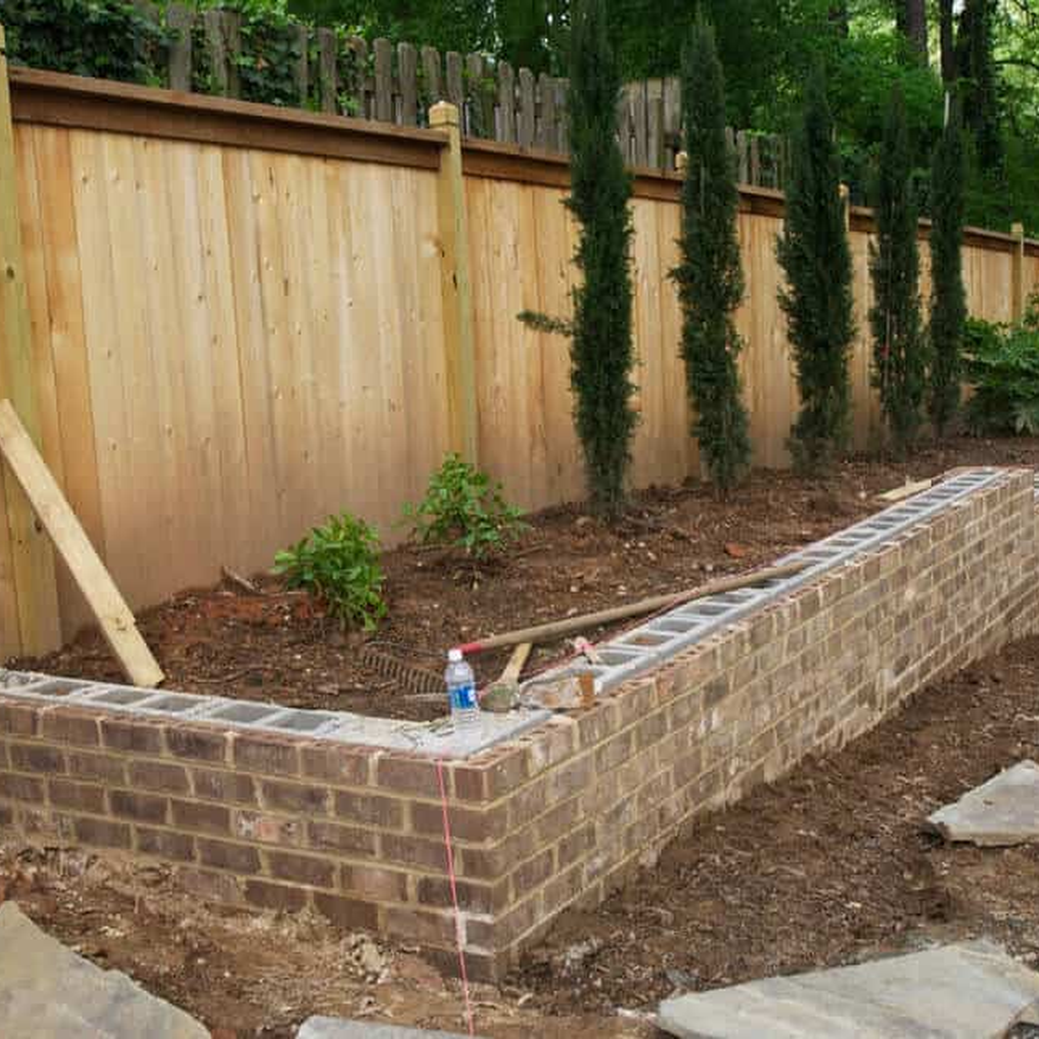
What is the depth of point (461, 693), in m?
3.445
